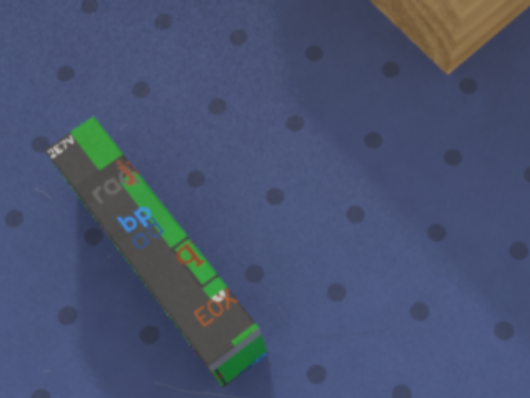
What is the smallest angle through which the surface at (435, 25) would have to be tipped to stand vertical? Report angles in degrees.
0°
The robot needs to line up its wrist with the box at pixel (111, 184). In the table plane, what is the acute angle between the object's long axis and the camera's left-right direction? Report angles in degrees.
53°
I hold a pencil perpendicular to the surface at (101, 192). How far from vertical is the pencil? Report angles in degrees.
0°
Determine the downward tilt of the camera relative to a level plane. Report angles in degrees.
69°
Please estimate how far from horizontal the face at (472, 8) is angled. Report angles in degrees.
90°
